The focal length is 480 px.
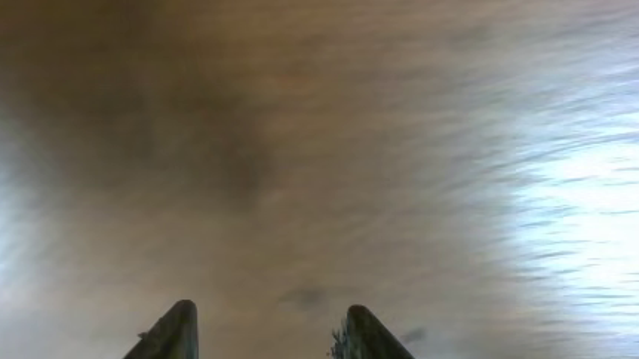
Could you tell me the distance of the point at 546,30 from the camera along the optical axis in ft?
0.33

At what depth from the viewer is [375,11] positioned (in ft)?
0.33

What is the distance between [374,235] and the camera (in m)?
0.13

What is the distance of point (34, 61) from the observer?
106 millimetres

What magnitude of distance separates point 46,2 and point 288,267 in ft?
0.29

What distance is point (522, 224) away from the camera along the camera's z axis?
0.12 meters

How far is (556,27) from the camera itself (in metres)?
0.10

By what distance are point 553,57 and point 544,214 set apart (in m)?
0.04

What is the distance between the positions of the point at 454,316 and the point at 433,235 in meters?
0.03

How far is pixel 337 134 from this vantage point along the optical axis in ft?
0.37

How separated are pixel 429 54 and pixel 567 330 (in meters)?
0.09

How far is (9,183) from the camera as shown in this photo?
12.2 centimetres

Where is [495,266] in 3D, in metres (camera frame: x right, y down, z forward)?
(0.045, 0.022, 0.130)

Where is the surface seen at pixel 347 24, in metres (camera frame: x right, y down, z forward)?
(0.006, -0.033, 0.101)

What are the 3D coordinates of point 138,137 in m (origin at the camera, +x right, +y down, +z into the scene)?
(-0.045, -0.010, 0.115)

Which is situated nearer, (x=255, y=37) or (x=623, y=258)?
(x=255, y=37)

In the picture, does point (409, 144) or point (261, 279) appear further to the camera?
point (261, 279)

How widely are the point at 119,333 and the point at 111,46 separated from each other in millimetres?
89

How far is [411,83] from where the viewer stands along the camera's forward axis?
0.352 feet

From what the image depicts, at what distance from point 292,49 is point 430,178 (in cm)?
4.5
